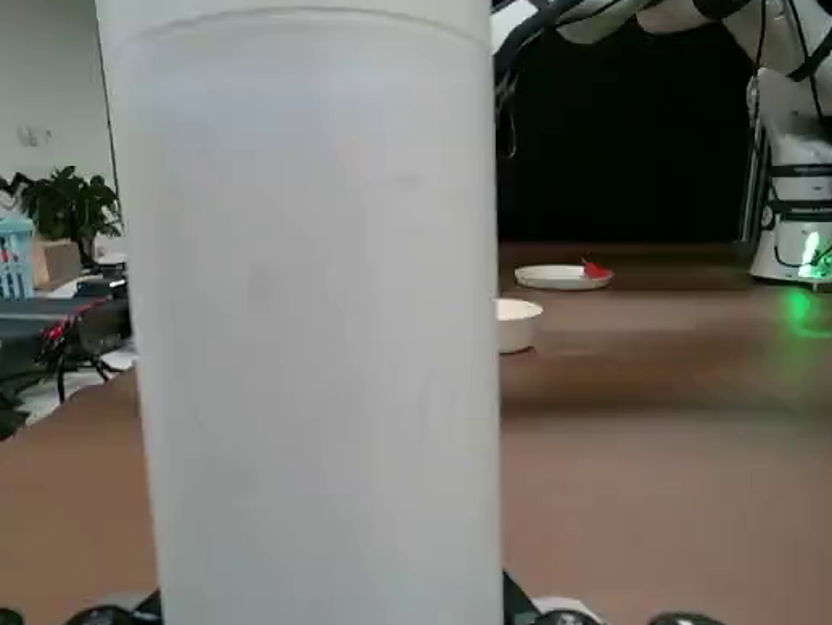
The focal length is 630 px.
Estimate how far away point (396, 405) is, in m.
0.08
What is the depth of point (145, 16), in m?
0.08
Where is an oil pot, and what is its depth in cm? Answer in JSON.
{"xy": [303, 342], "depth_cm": 7.9}
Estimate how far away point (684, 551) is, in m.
0.36
